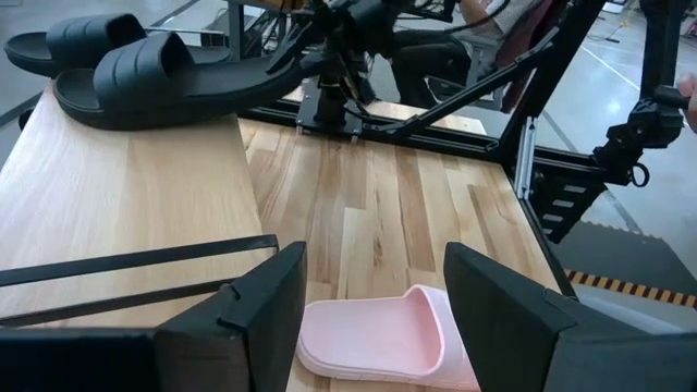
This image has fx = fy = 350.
How far forward is the shelf plank near (143, 163), measured from the fingertips along where the gripper points?

0.218 metres

The shelf plank near (143, 163) sideways from the fingers: how far?

left: 0.203 metres

